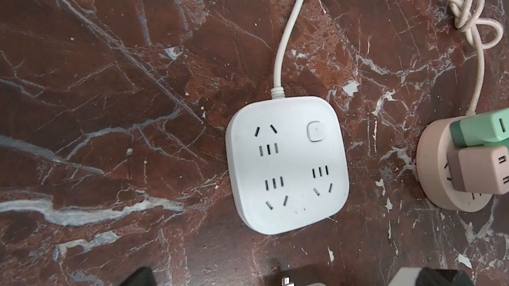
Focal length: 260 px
Query: Switching this landscape shot to portrait by rotating it 90 degrees to the left, is the white square power strip @ (284,137) below or above the teal plug @ (489,127)?
Result: below
Query: Once the picture is given a quarter turn to the left, is the white square power strip @ (284,137) positioned lower or higher than the teal plug @ (489,127)?
Result: lower
